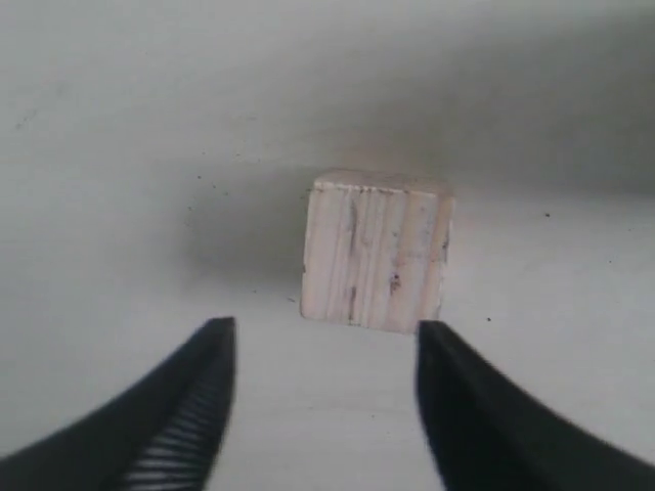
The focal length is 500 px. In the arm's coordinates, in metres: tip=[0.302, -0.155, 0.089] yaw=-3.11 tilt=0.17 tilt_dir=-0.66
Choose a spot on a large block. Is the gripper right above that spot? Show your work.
Large block: pixel (379, 227)
Where the gripper would land: (352, 274)
Gap right in the picture ≈ 0.009 m
Gap up in the picture ≈ 0.017 m
Picture right, in the arm's axes = (cos(yaw), sin(yaw)) = (cos(-3.11), sin(-3.11)) = (-1.000, -0.032)
Picture up, in the arm's axes = (-sin(yaw), cos(yaw)) = (0.032, -1.000)
Move = gap right · picture right + gap up · picture up = 0.009 · (-1.000, -0.032) + 0.017 · (0.032, -1.000) = (-0.008, -0.017) m
Goal = tip + move = (0.302, -0.155) + (-0.008, -0.017) = (0.294, -0.172) m
Length of the move = √((-0.008)² + (-0.017)²) = 0.019 m
Lined up (within 0.02 m)? 0.019 < 0.02, so yes
